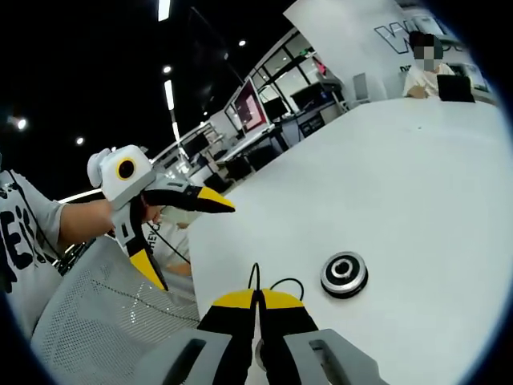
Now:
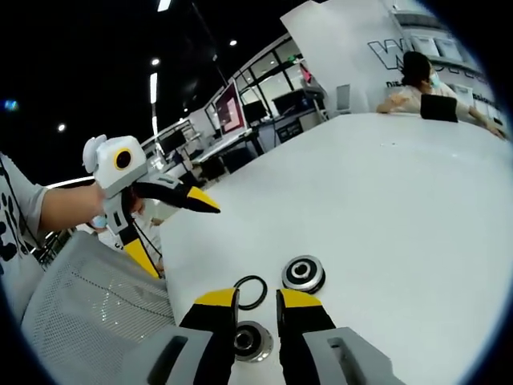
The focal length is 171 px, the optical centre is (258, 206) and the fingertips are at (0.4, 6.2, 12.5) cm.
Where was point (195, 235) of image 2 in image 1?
[219, 238]
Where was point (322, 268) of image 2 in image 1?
[365, 266]
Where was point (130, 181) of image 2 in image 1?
[138, 190]
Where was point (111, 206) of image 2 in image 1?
[120, 217]
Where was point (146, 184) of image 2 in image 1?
[155, 191]
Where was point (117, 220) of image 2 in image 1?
[124, 232]
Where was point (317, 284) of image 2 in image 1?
[360, 284]
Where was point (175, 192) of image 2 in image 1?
[185, 195]
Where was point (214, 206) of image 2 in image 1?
[228, 205]
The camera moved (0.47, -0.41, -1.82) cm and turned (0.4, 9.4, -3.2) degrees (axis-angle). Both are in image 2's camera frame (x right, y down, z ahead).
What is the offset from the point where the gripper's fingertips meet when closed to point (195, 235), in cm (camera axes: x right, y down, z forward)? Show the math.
Match in image 1: (219, 238)
Lens distortion: small
Corrected for the turn = (219, 238) rotated by (-0.4, -9.4, 3.2) degrees = (186, 238)
Parallax in x = 186 - 195 = -9 px, too small to triangulate
Depth ~ 34.0 cm
Right of the camera ~ -13.3 cm
Down from the camera ~ 6.2 cm
Offset = (right, down, depth) - fingertips = (-13.3, 6.2, 34.0) - (0.4, 6.2, 12.5) = (-13.7, 0.0, 21.5) cm
Between the fingers? no
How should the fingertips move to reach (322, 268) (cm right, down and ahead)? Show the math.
Match in image 1: (365, 266)
Lens distortion: too large to triangulate
Depth ~ 14.9 cm
Right of the camera ~ 6.2 cm
Down from the camera ~ 6.0 cm
Offset = (right, down, depth) - fingertips = (6.2, 6.0, 14.9) - (0.4, 6.2, 12.5) = (5.8, -0.2, 2.4) cm
Between the fingers? no
